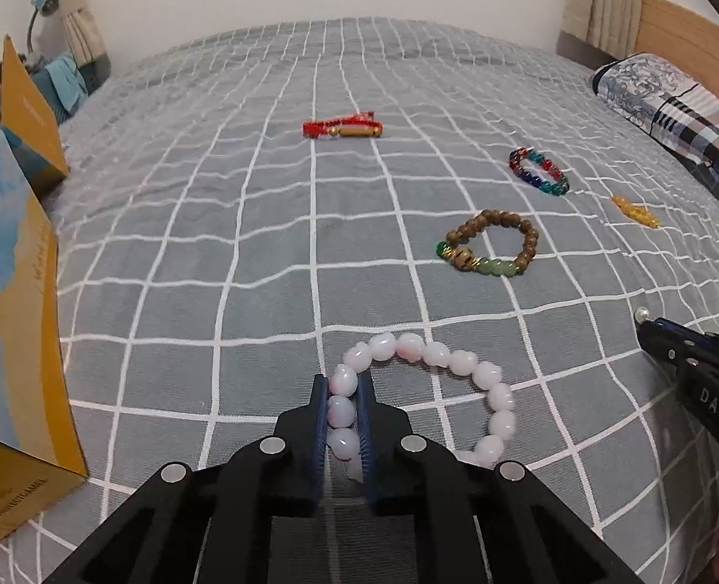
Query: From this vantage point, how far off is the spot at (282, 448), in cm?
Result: 7.2
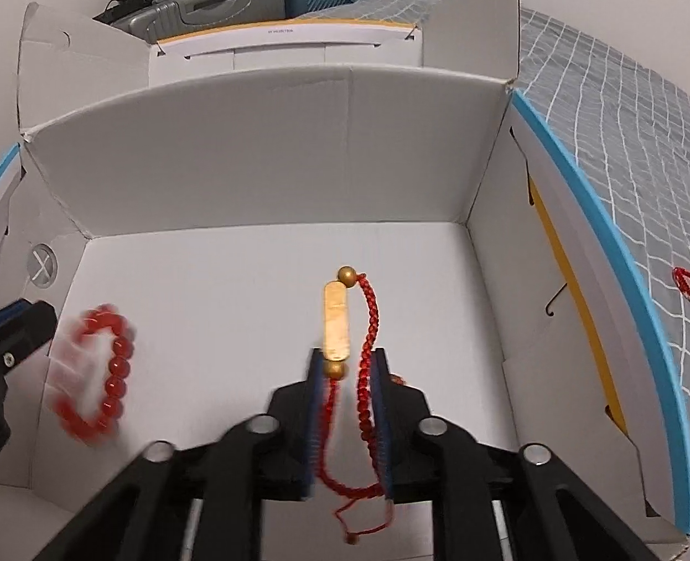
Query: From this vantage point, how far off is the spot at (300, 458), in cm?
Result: 7.0
